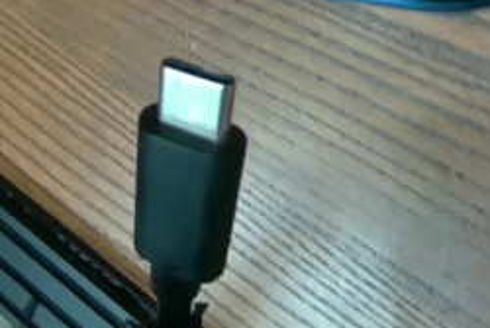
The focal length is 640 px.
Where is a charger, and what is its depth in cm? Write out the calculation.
Pixel: (189, 187)
Edges: (174, 277), (200, 69)
Size in the image = sqrt((200 - 174)**2 + (277 - 69)**2) = 210 px
Actual size ~ 2.9 cm
Depth = focal length * actual size / size in the image = 640 * 2.9 / 210 = 8.8 cm
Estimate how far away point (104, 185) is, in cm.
31.7
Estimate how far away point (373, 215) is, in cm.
25.9
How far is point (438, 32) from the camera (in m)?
0.23
